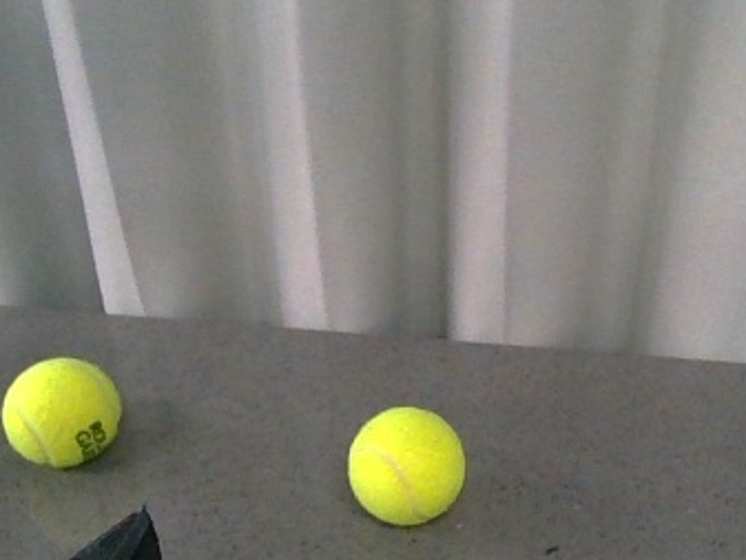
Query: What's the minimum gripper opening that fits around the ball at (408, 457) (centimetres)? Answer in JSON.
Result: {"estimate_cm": 6.8}
